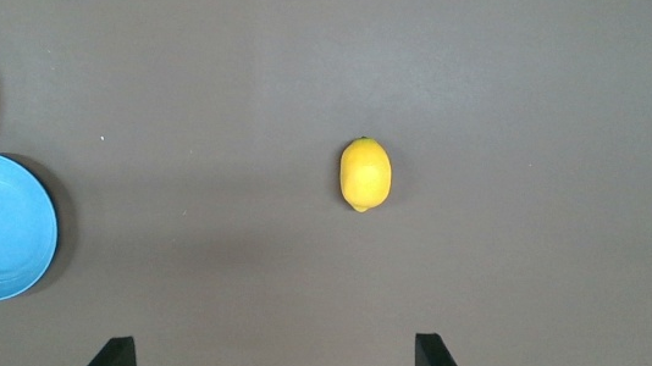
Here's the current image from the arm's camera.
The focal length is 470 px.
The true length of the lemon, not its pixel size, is 8.9 cm.
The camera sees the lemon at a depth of 56.0 cm.
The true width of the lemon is 6.0 cm.
